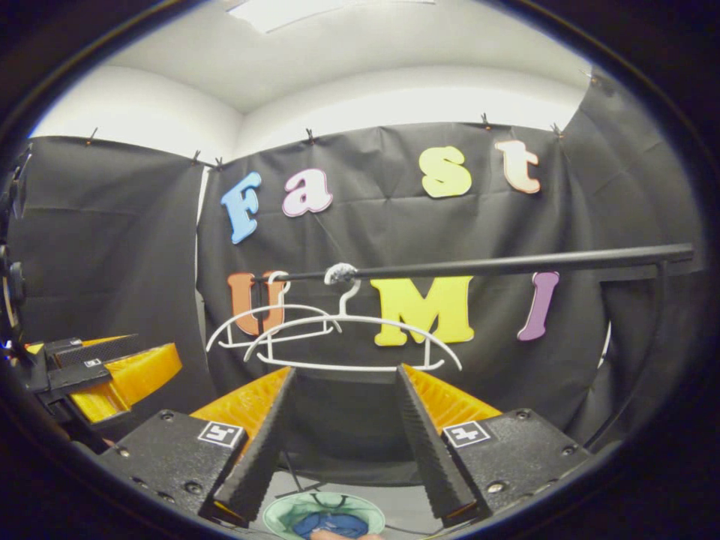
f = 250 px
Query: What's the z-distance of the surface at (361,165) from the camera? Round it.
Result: 89 centimeters
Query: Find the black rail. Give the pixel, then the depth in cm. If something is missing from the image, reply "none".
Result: (501,264), 19 centimeters
